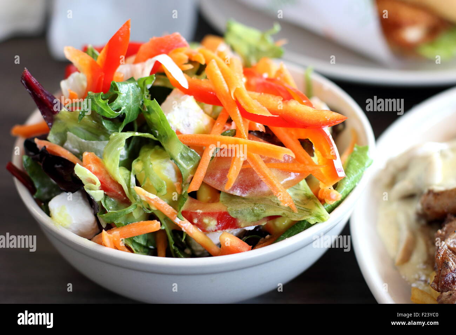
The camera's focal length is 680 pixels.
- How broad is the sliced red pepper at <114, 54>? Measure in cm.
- 1.1 cm.
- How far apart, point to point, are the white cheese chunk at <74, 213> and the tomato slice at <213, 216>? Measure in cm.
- 6.0 cm.
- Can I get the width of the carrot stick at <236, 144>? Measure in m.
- 0.005 m.
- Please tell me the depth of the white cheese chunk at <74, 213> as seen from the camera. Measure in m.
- 0.291 m.
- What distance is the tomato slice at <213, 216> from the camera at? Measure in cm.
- 28.6 cm.
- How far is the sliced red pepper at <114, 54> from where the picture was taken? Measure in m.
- 0.304 m.
